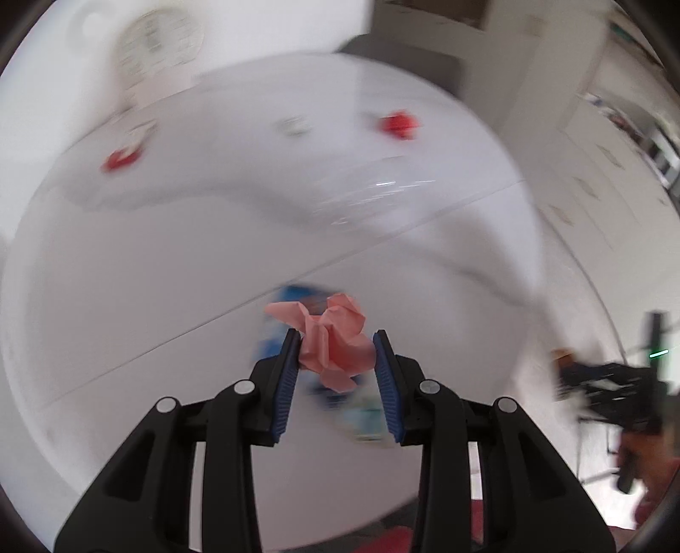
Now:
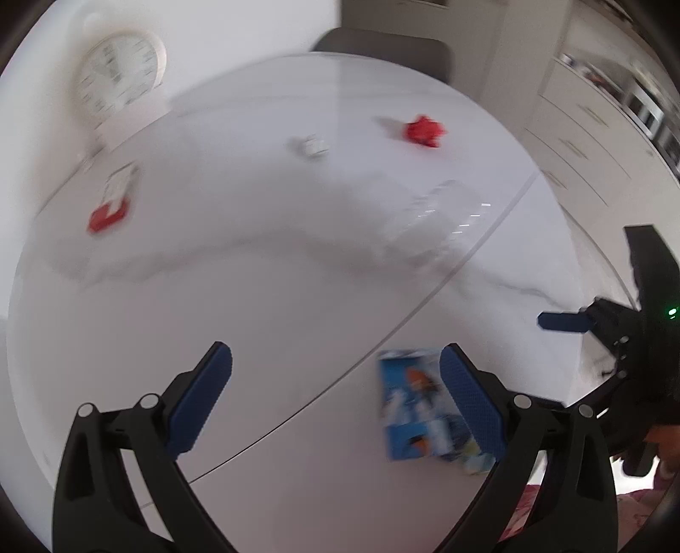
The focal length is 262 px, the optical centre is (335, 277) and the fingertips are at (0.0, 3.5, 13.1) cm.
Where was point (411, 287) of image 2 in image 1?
[334, 241]
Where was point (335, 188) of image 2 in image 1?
[301, 160]
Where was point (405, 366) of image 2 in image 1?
[301, 295]
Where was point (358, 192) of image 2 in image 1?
[320, 165]
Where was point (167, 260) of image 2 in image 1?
[155, 197]
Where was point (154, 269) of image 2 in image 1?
[143, 202]
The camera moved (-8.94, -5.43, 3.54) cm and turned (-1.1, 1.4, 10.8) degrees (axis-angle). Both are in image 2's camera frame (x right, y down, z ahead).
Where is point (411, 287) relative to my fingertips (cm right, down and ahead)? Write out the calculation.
Same point in image 1: (334, 241)
Lens distortion: small
Without the rotation = (334, 241) rotated by (1.1, -1.4, -10.8) degrees = (320, 237)
Parallax in x = 320 - 411 = -91 px
Pixels from centre = 320 - 335 = -15 px
Depth = (focal length * move right - pixels from centre * move ahead) / parallax = (262 * (-8.94) - (-15) * 3.54) / (-91) = (-2342.28 - (-53.1)) / (-91) = -2289.18 / (-91) = 25.2 cm
Right of the camera ~ 7.5 cm
Down from the camera ~ 1.0 cm
Offset = (right, down, depth) - fingertips = (7.5, 1.0, 25.2) - (0.0, 3.5, 13.1) = (7.5, -2.5, 12.1) cm
Between the fingers? no
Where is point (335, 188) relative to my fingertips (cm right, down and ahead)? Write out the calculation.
Same point in image 1: (301, 160)
Lens distortion: too large to triangulate
Depth by eye ~ 30.5 cm
Right of the camera ~ 0.1 cm
Down from the camera ~ -10.7 cm
Offset = (right, down, depth) - fingertips = (0.1, -10.7, 30.5) - (0.0, 3.5, 13.1) = (0.1, -14.2, 17.4) cm
Between the fingers? no
